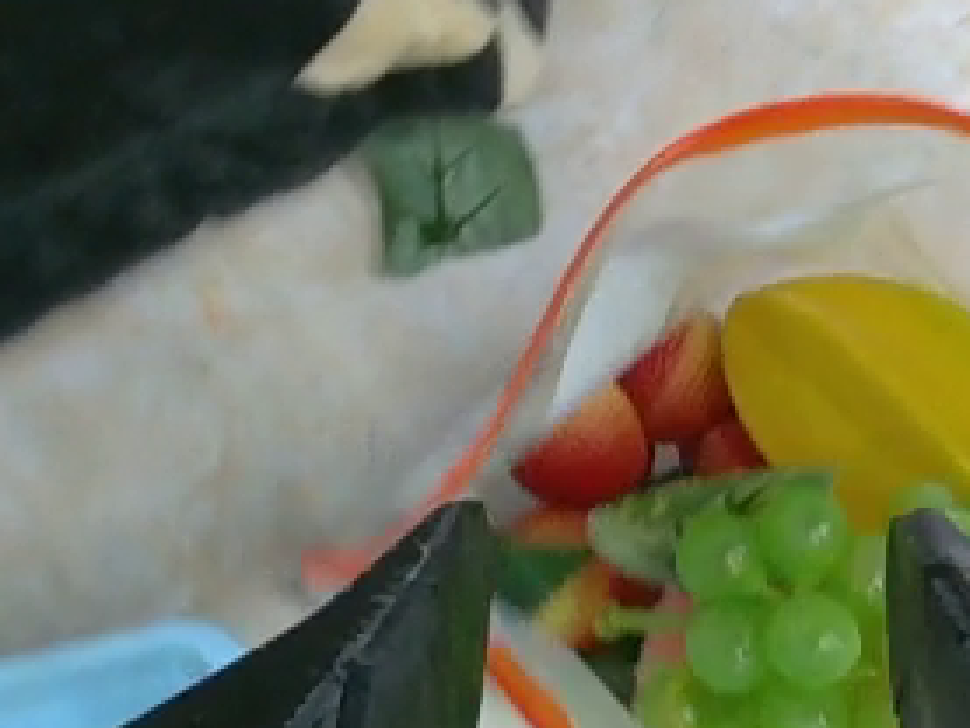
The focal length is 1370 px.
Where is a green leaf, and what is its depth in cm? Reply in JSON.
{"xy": [460, 190], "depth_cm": 47.5}
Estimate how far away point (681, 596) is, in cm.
30.4
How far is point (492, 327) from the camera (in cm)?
47.4
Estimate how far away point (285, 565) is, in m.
0.438
